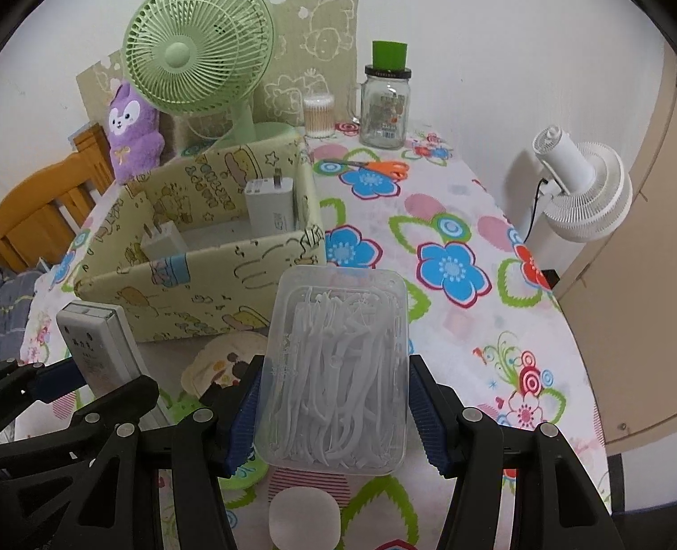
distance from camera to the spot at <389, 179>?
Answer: 0.363m, roughly.
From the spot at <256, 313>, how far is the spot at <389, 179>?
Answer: I'd say 0.266m.
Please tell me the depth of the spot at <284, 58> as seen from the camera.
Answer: 0.389m from the camera.
